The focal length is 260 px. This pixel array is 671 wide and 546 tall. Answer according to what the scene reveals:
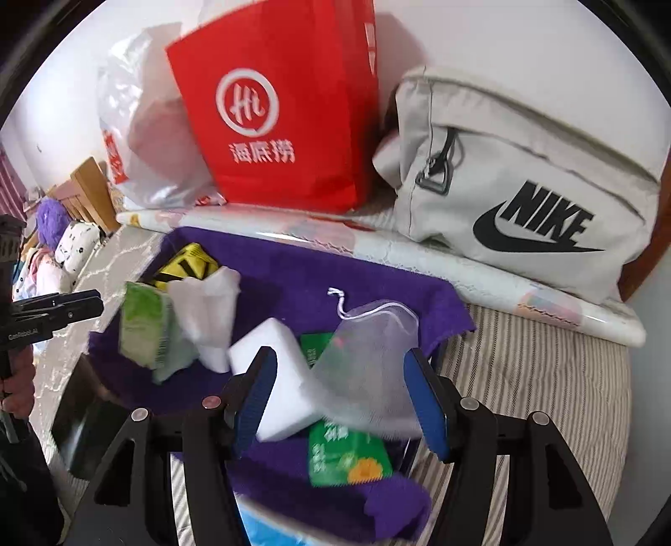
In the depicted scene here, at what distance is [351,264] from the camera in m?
0.228

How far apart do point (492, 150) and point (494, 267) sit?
0.109 metres

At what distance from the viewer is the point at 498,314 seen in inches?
8.74

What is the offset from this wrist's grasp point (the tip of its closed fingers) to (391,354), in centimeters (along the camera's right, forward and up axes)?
(3.5, 5.2, -1.4)

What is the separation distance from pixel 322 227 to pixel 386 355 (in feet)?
0.472

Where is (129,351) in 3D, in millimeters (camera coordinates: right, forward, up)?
(-202, 179, -63)

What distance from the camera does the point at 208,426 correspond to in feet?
0.198

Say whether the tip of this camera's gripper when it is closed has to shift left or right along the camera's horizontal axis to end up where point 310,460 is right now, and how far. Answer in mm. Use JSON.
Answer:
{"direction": "left", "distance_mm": 22}

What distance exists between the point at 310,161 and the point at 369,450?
0.274 meters

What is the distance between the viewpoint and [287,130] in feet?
0.766

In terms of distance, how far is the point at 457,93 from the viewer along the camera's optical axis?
0.162m

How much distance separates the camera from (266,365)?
0.333 feet

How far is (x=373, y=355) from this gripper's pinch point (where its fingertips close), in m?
0.062

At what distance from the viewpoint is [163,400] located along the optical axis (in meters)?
0.186

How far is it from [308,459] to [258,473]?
4.1 centimetres

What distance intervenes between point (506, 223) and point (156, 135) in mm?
447

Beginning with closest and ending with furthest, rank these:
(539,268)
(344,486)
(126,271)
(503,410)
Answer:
1. (344,486)
2. (503,410)
3. (539,268)
4. (126,271)

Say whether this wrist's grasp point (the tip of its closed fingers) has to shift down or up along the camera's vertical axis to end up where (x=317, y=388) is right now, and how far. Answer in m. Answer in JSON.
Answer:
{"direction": "down", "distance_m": 0.029}

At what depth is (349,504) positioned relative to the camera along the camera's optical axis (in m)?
0.127

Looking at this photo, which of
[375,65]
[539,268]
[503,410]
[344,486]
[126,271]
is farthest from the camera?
[126,271]

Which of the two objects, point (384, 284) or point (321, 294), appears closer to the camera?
point (384, 284)

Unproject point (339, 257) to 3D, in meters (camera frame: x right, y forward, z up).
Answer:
(-0.001, 0.232, 0.025)

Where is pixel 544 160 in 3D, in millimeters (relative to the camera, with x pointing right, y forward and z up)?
(173, 148, 107)

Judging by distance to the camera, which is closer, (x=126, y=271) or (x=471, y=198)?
(x=471, y=198)

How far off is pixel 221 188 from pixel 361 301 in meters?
0.288

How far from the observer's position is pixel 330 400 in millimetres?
149

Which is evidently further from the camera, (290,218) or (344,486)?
(290,218)
